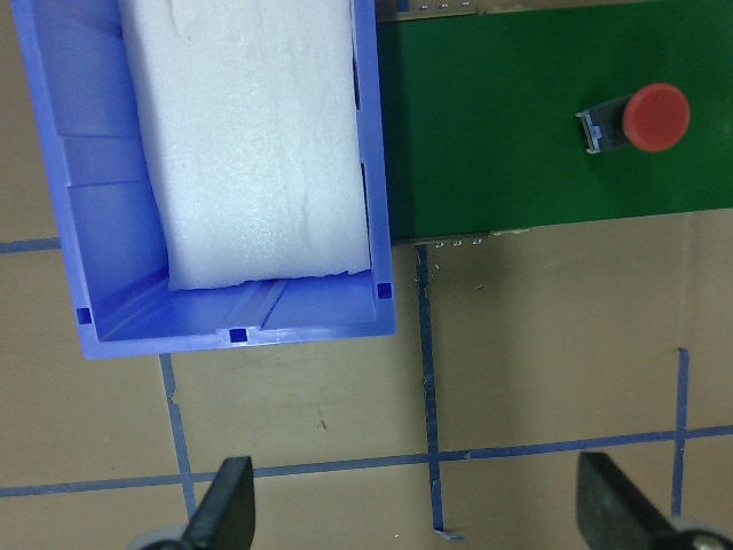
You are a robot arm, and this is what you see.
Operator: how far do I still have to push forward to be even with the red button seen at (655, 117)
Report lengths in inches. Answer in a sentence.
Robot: The gripper's remaining advance to be level with the red button seen at (655, 117) is 7.7in.
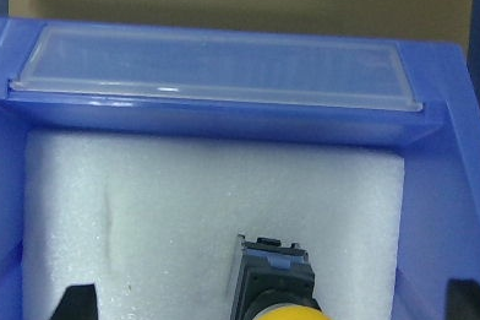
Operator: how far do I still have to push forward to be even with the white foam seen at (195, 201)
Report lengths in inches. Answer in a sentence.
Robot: The gripper's remaining advance to be level with the white foam seen at (195, 201) is 3.9in.
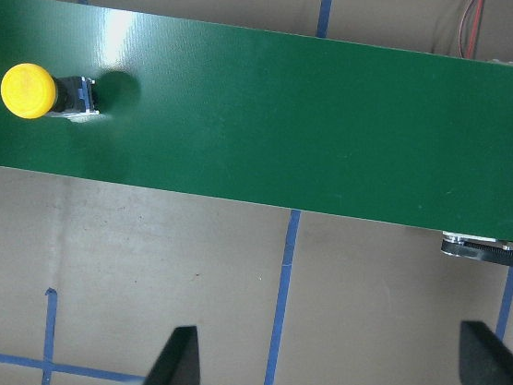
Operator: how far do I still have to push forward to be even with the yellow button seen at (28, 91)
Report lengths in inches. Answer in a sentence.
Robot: The gripper's remaining advance to be level with the yellow button seen at (28, 91) is 6.3in.
